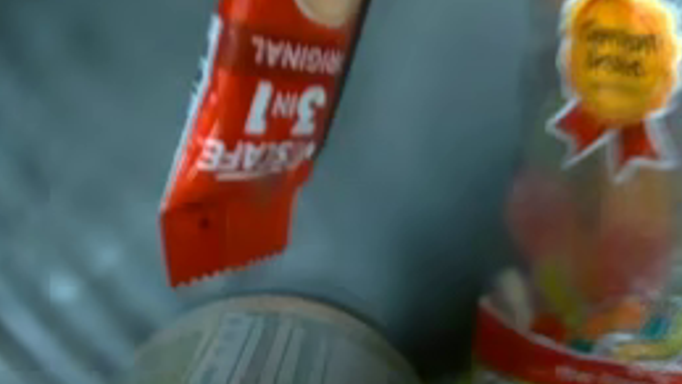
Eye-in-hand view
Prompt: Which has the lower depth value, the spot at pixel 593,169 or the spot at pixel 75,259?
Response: The spot at pixel 593,169

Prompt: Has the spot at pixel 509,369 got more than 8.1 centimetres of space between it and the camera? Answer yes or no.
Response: Yes

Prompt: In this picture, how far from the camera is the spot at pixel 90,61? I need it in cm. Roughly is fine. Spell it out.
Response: Sixteen centimetres

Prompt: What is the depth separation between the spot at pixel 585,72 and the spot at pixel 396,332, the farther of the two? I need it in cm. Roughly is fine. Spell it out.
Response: Four centimetres

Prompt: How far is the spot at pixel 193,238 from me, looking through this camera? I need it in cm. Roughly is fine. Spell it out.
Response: Fourteen centimetres

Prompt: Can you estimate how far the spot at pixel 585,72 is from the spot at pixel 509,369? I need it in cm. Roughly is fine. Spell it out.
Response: Five centimetres

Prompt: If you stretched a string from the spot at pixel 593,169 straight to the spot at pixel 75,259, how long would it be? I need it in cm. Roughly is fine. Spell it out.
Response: Ten centimetres

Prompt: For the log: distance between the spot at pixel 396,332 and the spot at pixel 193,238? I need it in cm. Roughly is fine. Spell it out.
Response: Five centimetres

